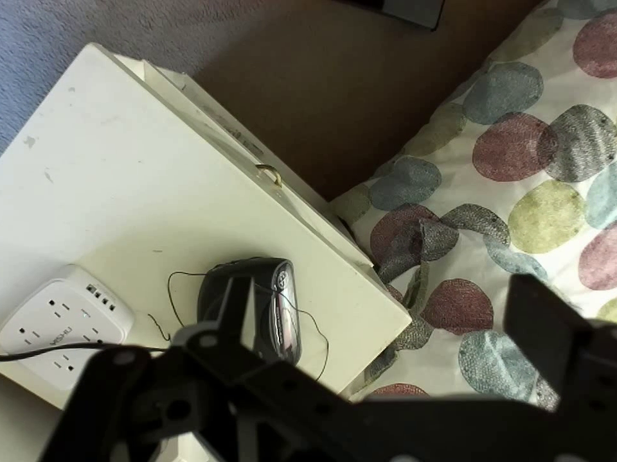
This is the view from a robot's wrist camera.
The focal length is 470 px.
| distance camera to point (40, 95) (m) | 1.091 |
| lens-to-point (61, 145) distance (m) | 0.466 |
| point (56, 222) depth (m) | 0.488 |
| estimated 3D distance, point (502, 47) to point (40, 95) (m) | 1.023 |
